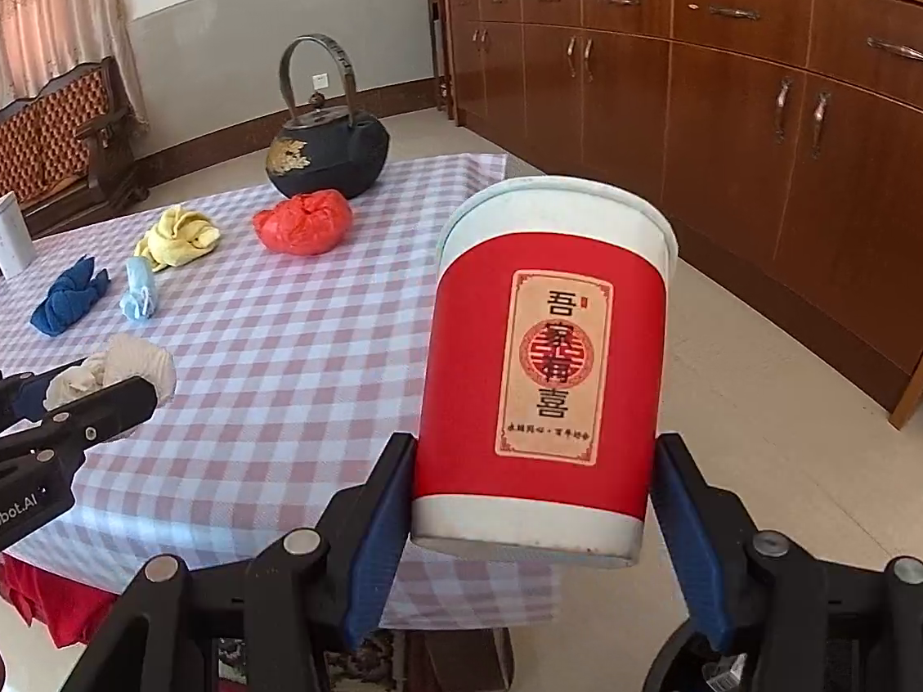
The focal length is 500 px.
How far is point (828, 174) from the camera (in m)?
0.78
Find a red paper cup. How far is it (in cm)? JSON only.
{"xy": [552, 290], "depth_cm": 10.2}
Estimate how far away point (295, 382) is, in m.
0.29
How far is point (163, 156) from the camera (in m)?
2.16
